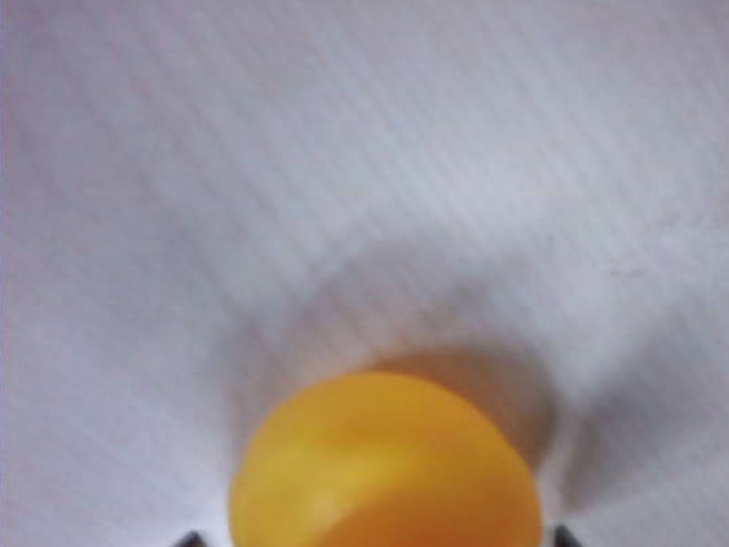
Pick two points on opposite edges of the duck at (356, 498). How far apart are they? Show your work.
True size ≈ 4.6 cm
Endpoints: (229, 498), (537, 498)
Size in the image = 537 − 229 = 308 px
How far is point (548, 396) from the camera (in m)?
0.10
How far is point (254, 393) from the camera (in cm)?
10.3
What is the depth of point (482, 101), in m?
0.08
